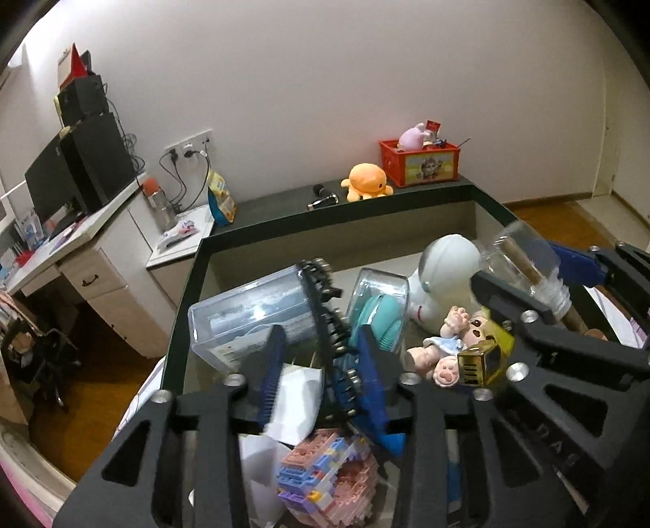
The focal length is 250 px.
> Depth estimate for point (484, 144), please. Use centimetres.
108.2 cm
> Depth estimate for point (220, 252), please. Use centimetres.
21.8 cm
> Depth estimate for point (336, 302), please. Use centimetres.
20.2 cm
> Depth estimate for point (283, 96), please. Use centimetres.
85.6 cm
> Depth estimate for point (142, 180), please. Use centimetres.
86.5 cm
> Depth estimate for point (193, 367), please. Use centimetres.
14.5 cm
